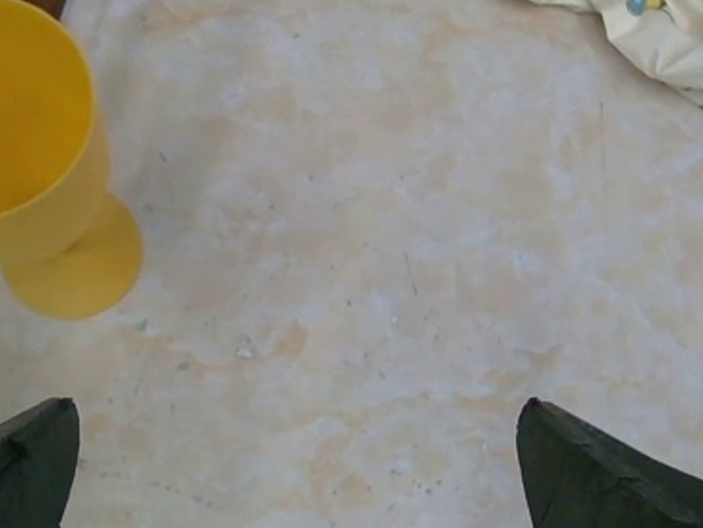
1. Point 656,144 and point 85,239: which is further from the camera?
Point 656,144.
2. distance camera point 297,188
16.7 inches.
3. Please tell me the depth of point 329,275 as seen from the camera.
16.2 inches.
4. Does point 10,226 lie beyond 6.5 inches of the camera?
Yes.
5. What's the depth to point 110,294?
15.3 inches.
6. Give me the range from the camera to point 361,105.
17.5 inches.
7. Any idea how far point 297,188 is from point 656,144?
8.8 inches.
